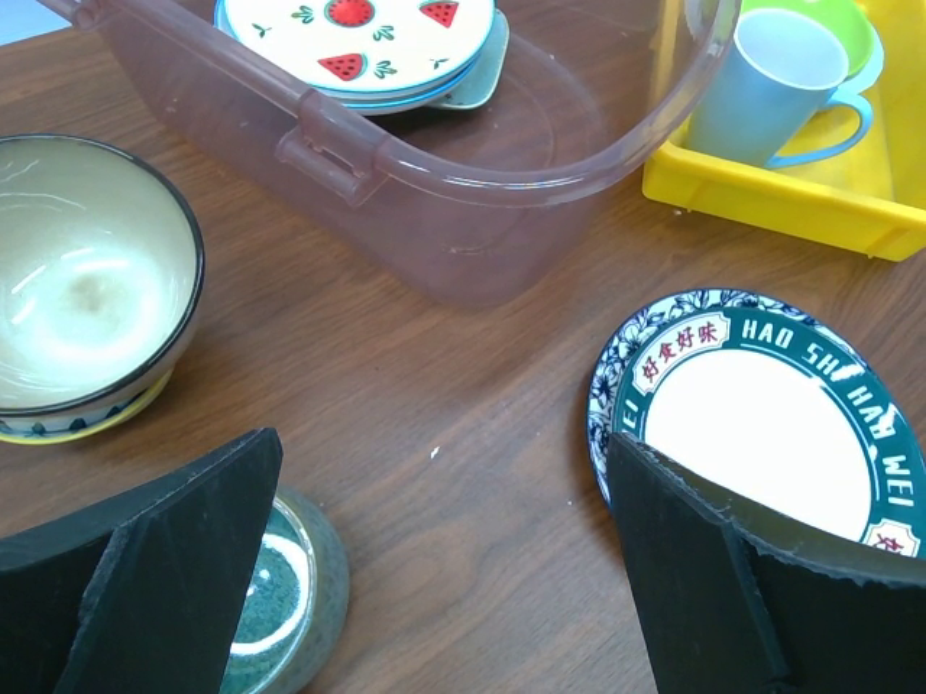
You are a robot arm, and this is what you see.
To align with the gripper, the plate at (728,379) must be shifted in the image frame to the left.
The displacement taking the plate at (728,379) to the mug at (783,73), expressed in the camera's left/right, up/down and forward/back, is 5cm to the right, 22cm up and 2cm forward.
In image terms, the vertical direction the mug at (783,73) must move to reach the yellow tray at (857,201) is down.
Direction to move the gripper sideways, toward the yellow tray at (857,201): right.
